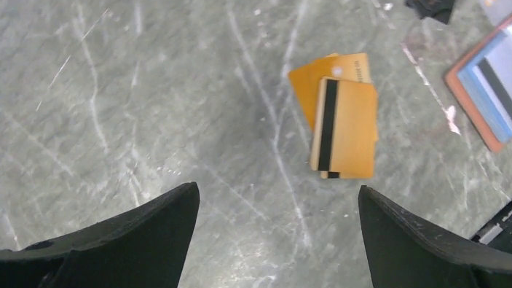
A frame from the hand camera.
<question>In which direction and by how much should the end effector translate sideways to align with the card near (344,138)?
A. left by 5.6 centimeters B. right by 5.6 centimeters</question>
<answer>B.</answer>
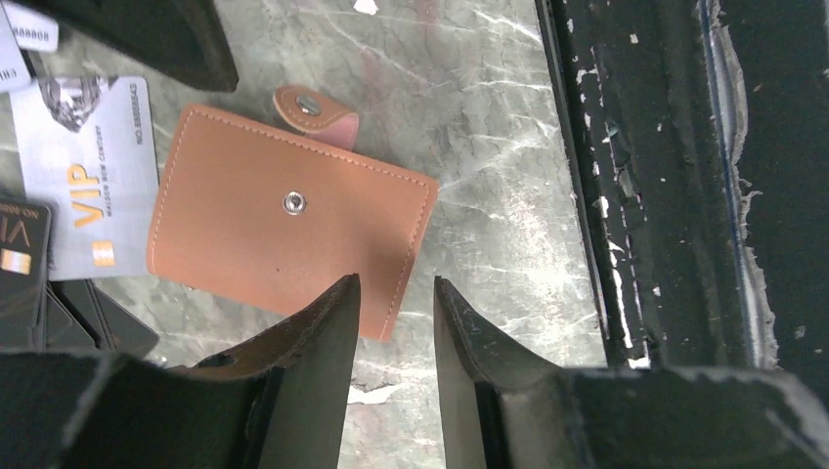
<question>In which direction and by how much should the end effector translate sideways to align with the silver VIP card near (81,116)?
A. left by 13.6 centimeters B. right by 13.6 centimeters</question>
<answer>A.</answer>
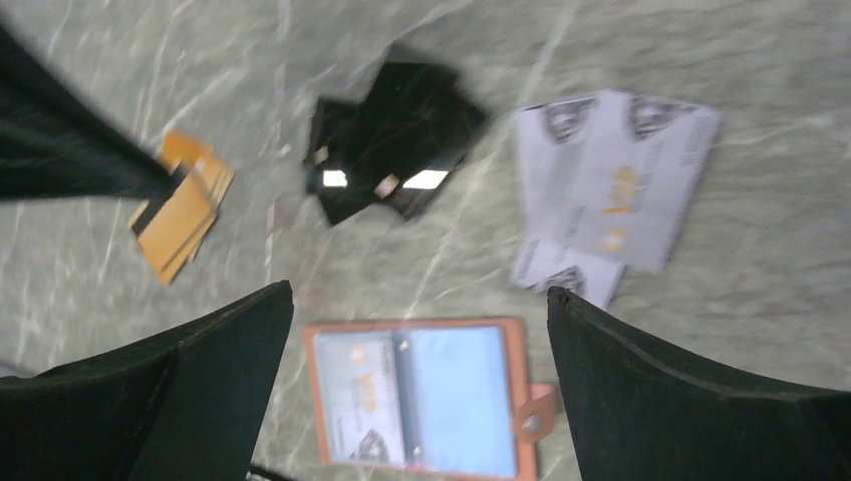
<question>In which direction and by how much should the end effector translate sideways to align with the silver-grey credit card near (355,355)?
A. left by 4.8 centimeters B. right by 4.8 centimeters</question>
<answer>A.</answer>
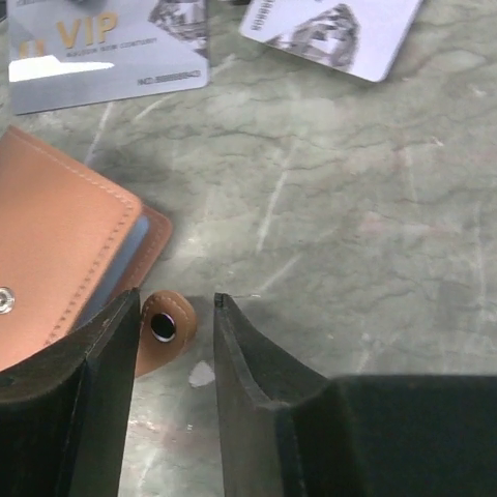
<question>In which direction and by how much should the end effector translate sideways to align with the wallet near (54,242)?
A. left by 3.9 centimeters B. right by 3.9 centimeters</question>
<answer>A.</answer>
